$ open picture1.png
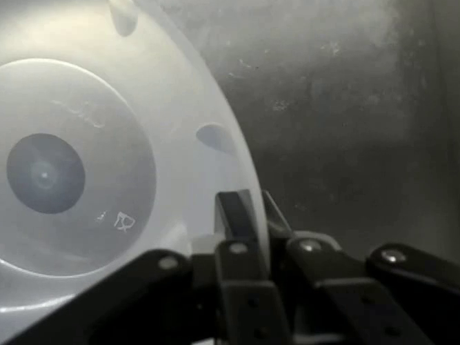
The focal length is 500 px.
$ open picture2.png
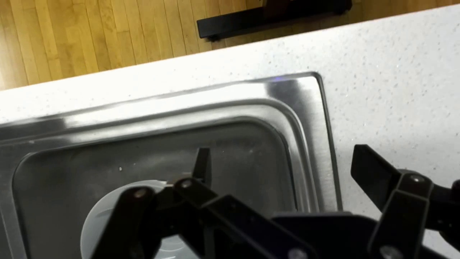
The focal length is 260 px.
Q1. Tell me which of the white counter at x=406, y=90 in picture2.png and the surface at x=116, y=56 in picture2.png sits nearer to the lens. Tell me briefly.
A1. Closer: the white counter at x=406, y=90 in picture2.png

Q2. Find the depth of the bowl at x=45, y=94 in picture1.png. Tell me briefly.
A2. Maybe 8.4 in.

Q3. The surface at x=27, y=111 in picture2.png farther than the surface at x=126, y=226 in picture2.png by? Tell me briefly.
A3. Just about 9.3 in.

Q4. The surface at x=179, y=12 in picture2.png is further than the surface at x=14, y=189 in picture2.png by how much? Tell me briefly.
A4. Approximately 32.1 in.

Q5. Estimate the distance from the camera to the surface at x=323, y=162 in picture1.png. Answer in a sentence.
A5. Its depth is about 14.1 in.

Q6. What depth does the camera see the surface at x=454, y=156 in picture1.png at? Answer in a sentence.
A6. The depth is 13.3 in.

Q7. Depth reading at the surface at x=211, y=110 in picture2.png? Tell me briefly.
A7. 12.0 in, roughly.

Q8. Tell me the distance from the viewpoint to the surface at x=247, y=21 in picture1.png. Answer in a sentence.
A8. That's 13.5 in.

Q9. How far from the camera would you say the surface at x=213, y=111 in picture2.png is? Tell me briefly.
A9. Approximately 12.0 in.

